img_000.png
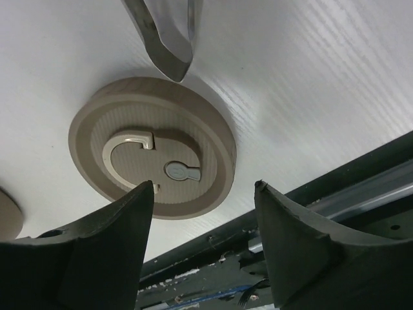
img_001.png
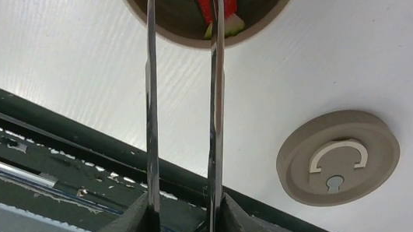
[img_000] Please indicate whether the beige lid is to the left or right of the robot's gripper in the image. left
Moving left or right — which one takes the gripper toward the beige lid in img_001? right
